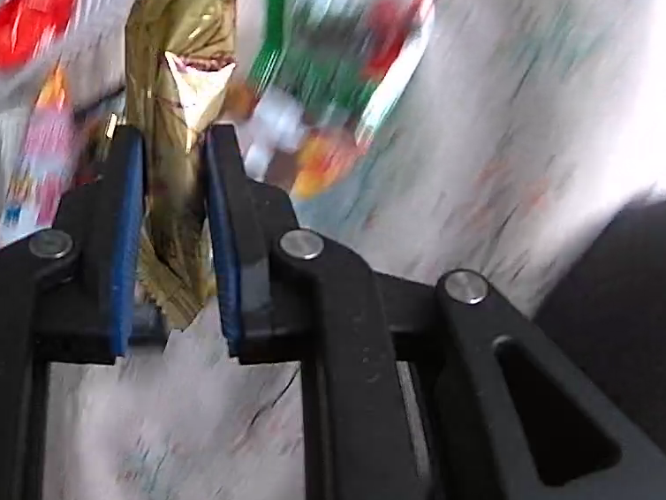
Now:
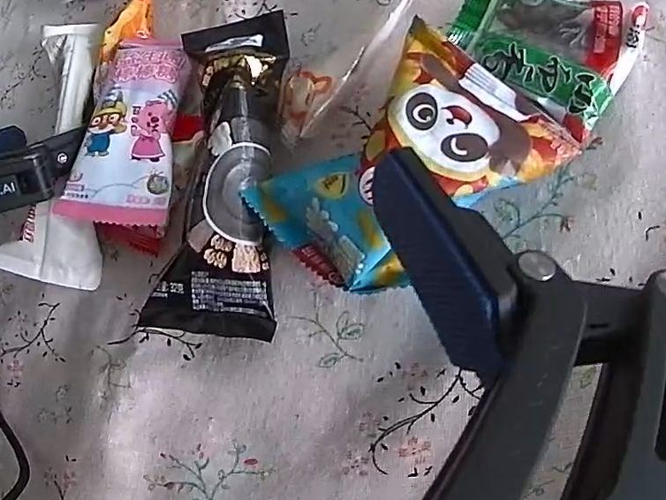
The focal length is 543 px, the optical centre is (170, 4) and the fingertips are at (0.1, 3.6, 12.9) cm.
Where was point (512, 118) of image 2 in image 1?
[296, 136]
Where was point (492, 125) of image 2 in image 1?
[270, 148]
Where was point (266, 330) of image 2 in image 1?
[164, 343]
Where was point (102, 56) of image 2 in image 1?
[24, 138]
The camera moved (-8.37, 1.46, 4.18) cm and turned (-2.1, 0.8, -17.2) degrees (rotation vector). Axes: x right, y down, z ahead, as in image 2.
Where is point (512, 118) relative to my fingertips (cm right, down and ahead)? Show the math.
In image 1: (296, 136)
Lens distortion: too large to triangulate
Depth by eye ≈ 14.4 cm
Right of the camera ≈ 10.8 cm
Down from the camera ≈ 3.6 cm
Offset = (right, down, depth) − fingertips = (10.8, 3.6, 14.4) − (0.1, 3.6, 12.9) = (10.7, 0.0, 1.5) cm
Would the fingertips close on that exact spot? no
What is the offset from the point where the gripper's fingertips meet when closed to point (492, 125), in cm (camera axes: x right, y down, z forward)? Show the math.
In image 1: (270, 148)
Lens distortion: too large to triangulate
Depth by eye ≈ 14.3 cm
Right of the camera ≈ 9.9 cm
Down from the camera ≈ 3.7 cm
Offset = (right, down, depth) − fingertips = (9.9, 3.7, 14.3) − (0.1, 3.6, 12.9) = (9.8, 0.1, 1.4) cm
Would the fingertips close on that exact spot? no
